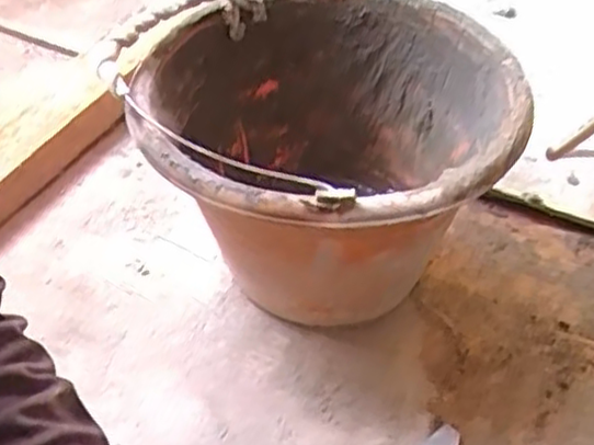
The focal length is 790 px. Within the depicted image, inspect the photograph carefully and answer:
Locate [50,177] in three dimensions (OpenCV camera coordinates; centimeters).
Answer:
(-21.7, -4.0, 68.9)

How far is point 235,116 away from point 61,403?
1.274 ft

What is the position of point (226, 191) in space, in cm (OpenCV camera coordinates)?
(-4.0, -1.8, 44.8)

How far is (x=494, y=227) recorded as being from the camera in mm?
678

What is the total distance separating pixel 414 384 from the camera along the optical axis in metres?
0.565

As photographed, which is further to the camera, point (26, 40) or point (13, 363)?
point (26, 40)

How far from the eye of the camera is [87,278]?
2.021 ft

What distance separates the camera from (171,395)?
1.805ft

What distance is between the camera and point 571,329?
60.3 cm

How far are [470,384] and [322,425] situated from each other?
112mm

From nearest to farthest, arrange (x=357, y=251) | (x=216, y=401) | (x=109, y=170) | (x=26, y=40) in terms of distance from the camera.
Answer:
(x=357, y=251)
(x=216, y=401)
(x=109, y=170)
(x=26, y=40)

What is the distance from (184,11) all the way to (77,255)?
8.36 inches

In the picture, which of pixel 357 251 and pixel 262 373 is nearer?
pixel 357 251

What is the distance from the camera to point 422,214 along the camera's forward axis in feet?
1.455

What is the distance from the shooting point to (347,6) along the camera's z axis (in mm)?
598

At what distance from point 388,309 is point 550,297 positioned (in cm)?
13.2

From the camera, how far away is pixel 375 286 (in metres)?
0.551

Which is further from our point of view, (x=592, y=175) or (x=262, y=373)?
(x=592, y=175)

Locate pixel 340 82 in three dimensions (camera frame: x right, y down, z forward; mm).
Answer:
(35, -112, 632)

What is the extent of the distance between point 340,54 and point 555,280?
24.9 cm

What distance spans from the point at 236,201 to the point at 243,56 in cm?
19.8

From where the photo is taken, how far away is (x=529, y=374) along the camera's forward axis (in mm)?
578

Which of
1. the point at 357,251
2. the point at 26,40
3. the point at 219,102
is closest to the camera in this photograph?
the point at 357,251
